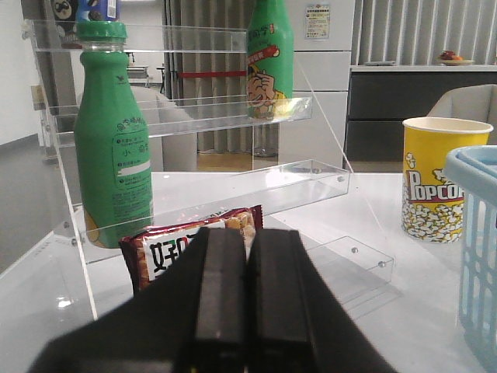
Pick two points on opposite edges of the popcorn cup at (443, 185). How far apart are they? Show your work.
Physical size ~ 19.5 cm
Edges: (440, 241), (448, 118)
Size in the image = sqrt((448 - 440)**2 + (241 - 118)**2) = 123 px
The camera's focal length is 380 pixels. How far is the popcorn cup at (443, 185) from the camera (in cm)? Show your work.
Distance = focal length * physical size / size in the image = 380 * 19.5 / 123 = 60.2 cm
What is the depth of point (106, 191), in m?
0.349
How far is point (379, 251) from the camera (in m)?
0.563
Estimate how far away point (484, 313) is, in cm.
34.6
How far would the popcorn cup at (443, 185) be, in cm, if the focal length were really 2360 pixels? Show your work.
Distance = focal length * physical size / size in the image = 2360 * 19.5 / 123 = 374.1 cm
